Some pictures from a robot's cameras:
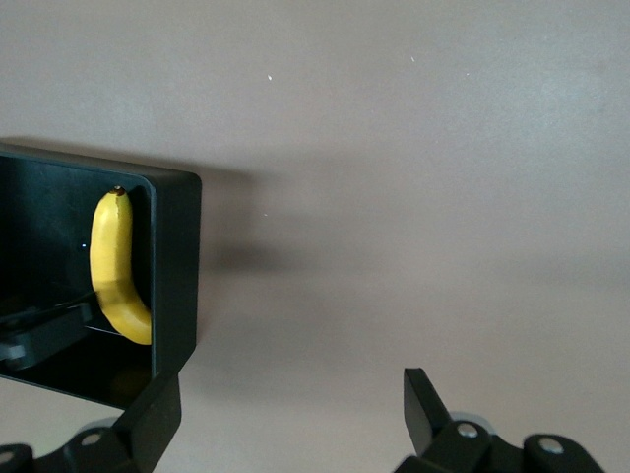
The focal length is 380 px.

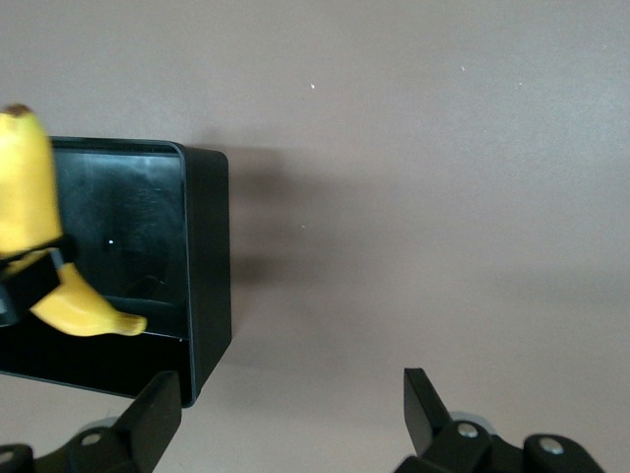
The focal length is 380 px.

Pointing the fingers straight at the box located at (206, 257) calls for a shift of 3.5 in to the left and 0.8 in up.
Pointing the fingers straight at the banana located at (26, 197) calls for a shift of 7.0 in to the left and 3.0 in up.
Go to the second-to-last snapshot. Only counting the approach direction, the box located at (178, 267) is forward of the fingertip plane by 8.7 in.
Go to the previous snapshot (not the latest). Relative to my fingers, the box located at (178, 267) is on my left.
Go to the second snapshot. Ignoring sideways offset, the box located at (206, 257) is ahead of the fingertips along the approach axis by 7.4 in.
